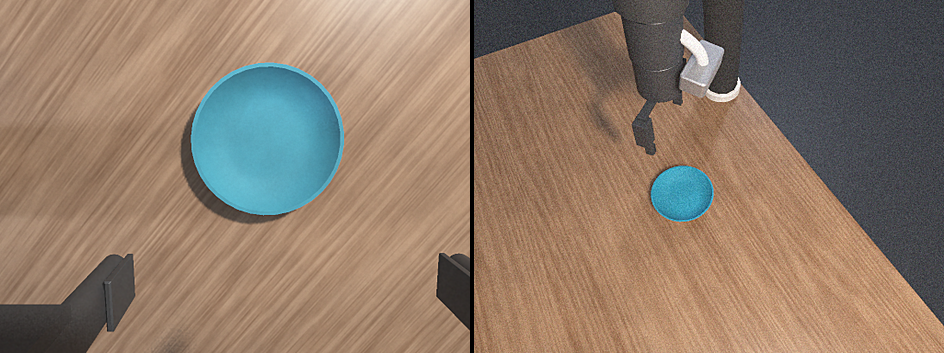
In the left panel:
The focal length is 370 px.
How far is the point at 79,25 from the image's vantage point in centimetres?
30.0

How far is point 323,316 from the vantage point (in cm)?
34.9

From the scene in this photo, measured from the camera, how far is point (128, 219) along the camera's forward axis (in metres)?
0.333

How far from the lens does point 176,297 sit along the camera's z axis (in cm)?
34.7

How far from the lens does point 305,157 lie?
0.314 m

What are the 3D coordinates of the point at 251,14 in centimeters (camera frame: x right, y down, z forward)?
(1.3, -13.1, 29.6)

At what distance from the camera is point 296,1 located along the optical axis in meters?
0.294

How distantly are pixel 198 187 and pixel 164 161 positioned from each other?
3.6 centimetres

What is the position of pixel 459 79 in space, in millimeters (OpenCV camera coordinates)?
(186, -81, 304)

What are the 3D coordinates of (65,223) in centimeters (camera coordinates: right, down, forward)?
(-14.8, 4.0, 33.4)

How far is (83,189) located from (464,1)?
353 millimetres

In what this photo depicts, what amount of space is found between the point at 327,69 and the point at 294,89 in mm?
35

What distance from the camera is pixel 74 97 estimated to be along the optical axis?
31.2 cm

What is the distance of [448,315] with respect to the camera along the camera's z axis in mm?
347

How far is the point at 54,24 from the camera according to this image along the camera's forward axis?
300 mm
